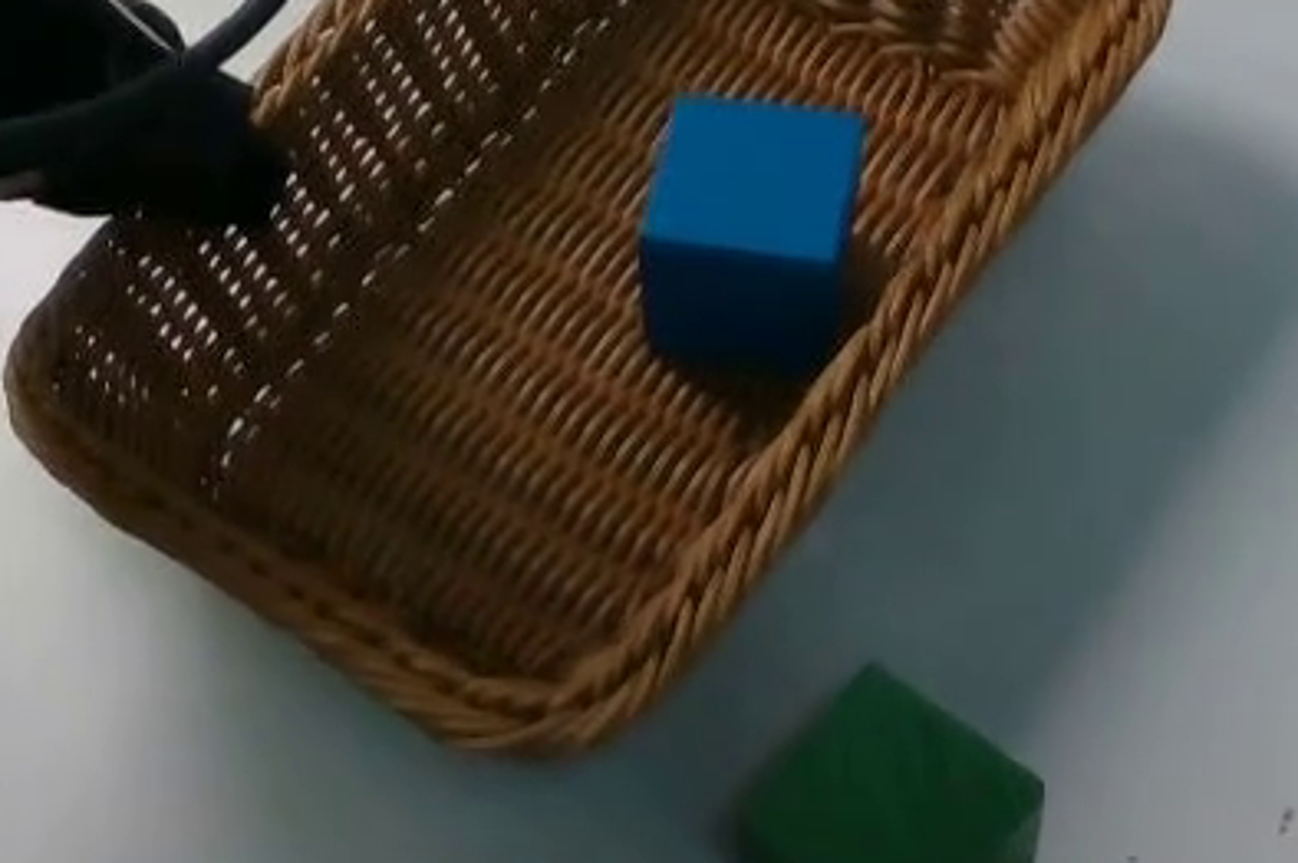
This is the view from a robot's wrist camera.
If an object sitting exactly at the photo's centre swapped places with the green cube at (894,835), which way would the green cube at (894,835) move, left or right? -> Left
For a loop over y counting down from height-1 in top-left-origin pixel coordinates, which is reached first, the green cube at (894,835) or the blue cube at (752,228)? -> The green cube
